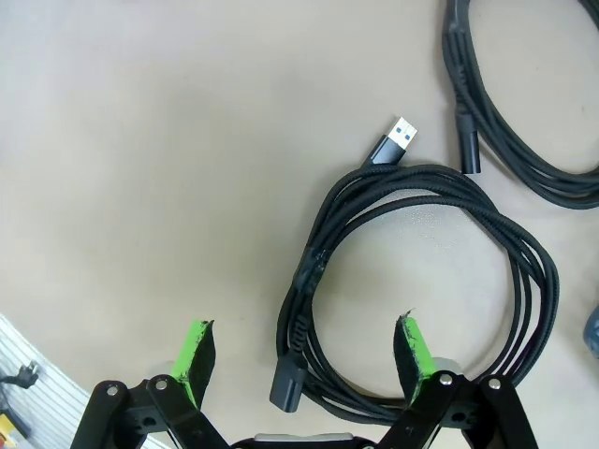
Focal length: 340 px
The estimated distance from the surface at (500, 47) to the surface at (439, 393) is 176 millimeters.
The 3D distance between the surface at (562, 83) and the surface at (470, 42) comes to 76 millimeters.
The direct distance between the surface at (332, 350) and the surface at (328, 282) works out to 45 millimeters.
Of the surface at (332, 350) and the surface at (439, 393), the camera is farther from the surface at (332, 350).
